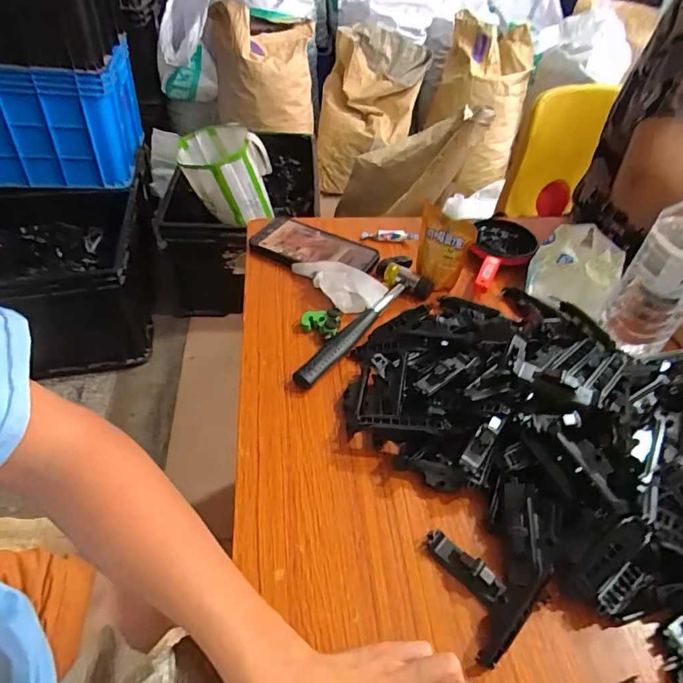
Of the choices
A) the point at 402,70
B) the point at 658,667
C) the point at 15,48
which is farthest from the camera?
the point at 402,70

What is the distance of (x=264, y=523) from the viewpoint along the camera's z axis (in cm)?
37.1

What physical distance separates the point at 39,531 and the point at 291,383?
18.12 inches

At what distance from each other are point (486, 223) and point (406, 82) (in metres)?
1.48

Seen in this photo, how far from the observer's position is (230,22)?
5.182 ft

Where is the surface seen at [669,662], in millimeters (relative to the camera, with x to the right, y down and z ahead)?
(225, 220, 318)

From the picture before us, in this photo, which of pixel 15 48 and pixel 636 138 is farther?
pixel 15 48

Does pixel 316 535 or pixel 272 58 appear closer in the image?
pixel 316 535

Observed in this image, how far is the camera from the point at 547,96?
87.2cm

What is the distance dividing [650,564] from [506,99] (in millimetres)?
1790

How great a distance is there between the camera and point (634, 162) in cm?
55.5

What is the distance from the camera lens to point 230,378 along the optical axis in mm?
1368

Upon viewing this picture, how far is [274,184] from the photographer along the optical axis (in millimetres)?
1586

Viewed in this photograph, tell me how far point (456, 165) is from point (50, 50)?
1.08 metres

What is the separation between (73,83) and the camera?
1.21 m

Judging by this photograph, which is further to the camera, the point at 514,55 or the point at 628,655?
the point at 514,55

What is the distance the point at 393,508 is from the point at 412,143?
127.9 centimetres

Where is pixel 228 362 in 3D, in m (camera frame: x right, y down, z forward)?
(-0.330, 0.061, 1.371)

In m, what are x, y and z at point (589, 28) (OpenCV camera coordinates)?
(0.824, -1.038, 1.535)

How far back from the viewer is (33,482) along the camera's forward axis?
0.855 ft

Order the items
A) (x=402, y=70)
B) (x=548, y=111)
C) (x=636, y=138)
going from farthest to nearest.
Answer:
(x=402, y=70)
(x=548, y=111)
(x=636, y=138)

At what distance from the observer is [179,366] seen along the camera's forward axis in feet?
4.30

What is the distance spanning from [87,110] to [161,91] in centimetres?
83.0
